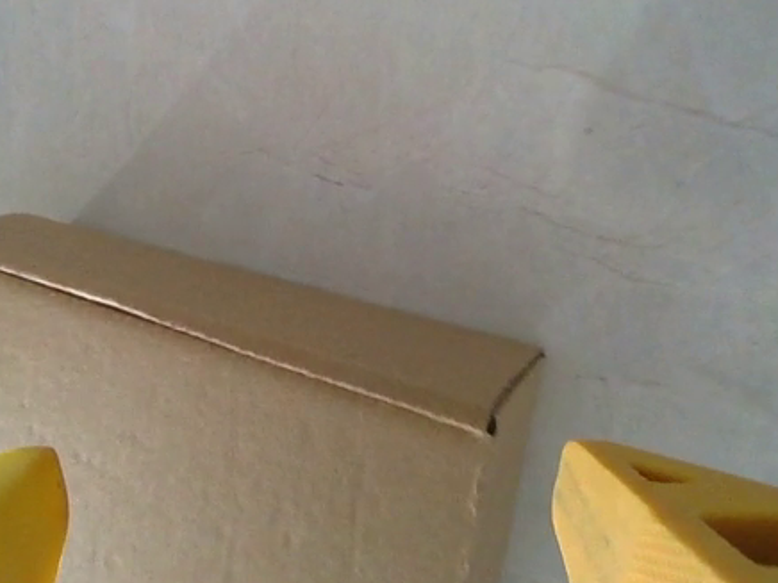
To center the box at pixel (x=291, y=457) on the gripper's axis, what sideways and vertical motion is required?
Left 3 mm and down 27 mm.
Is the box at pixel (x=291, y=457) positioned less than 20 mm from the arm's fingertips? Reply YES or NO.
NO.
